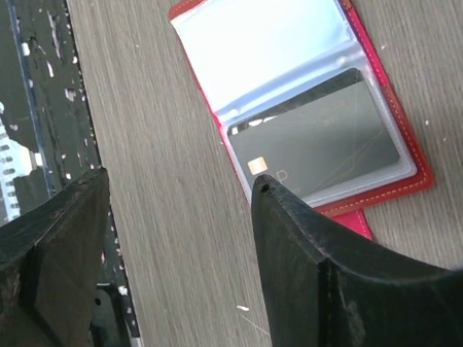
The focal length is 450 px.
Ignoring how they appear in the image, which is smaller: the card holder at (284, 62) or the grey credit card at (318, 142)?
the grey credit card

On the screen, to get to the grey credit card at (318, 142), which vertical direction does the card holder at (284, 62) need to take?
down

